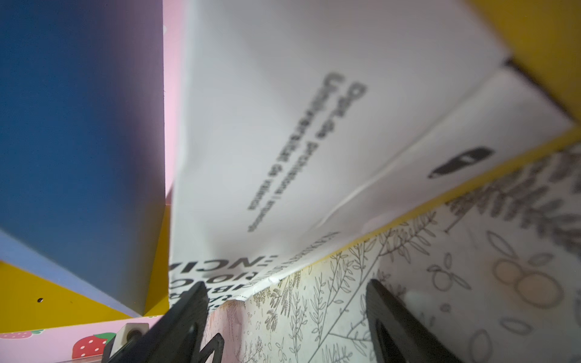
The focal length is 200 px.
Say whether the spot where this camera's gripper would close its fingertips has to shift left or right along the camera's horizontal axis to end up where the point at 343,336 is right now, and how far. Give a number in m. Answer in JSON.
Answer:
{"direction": "right", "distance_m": 0.035}

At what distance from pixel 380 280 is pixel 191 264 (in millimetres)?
93

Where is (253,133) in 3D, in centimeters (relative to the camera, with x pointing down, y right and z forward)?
(-0.9, -0.8, 4.5)

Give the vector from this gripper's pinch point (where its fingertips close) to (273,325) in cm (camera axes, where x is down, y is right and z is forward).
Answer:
(9.1, -1.4, 11.4)

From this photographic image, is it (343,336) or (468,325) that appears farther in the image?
(343,336)

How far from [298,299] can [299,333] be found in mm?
23

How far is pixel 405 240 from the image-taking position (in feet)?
0.32

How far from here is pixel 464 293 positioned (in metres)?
0.07

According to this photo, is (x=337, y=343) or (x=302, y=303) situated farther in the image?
(x=302, y=303)

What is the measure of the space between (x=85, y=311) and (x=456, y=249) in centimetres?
49.9

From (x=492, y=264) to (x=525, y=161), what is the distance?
33 millimetres

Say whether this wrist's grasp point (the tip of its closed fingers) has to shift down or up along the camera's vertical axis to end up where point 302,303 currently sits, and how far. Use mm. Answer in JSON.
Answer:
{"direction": "down", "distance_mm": 47}

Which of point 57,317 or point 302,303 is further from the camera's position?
point 57,317

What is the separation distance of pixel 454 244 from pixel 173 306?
0.358 feet

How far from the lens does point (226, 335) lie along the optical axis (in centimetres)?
36.5

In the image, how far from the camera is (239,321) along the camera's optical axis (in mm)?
309

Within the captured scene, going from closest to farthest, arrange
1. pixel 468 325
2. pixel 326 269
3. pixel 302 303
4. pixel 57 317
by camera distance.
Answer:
pixel 468 325, pixel 326 269, pixel 302 303, pixel 57 317

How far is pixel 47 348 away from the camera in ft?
2.05

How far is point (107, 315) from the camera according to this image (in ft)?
1.11

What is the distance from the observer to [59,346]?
63.4 cm

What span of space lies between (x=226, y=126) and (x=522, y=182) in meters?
0.09

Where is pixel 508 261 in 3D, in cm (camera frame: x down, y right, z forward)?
(2.5, 7.1, 6.5)

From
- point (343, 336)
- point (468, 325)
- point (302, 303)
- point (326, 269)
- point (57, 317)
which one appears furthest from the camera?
point (57, 317)

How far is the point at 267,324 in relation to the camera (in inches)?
8.72

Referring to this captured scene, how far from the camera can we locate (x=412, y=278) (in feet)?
0.30

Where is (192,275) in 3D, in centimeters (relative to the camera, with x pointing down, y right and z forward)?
(4.5, -4.6, 9.9)

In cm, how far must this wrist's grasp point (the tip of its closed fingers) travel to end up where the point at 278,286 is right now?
12.7
